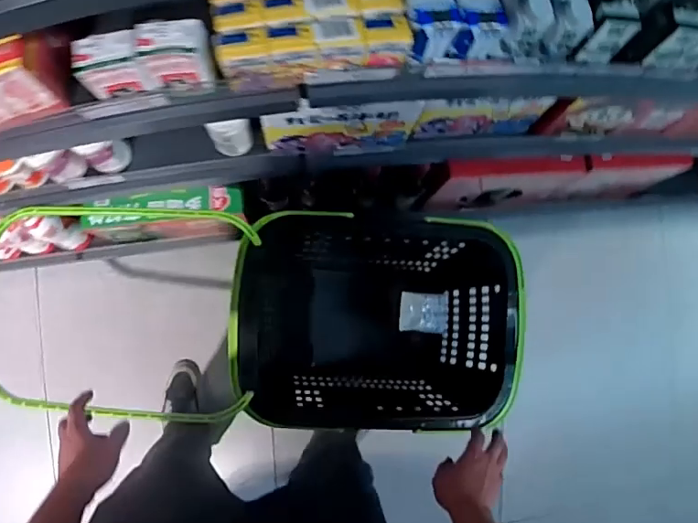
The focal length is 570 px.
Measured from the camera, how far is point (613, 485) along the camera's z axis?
1.355 m

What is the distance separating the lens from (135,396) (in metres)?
1.256

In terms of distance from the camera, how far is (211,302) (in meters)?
1.308

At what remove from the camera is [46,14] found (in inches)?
15.13

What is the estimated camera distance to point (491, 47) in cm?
59.6

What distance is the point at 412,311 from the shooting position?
1160mm

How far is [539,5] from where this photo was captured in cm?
52.1

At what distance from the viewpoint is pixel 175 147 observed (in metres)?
0.915

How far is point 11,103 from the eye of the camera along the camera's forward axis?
525mm
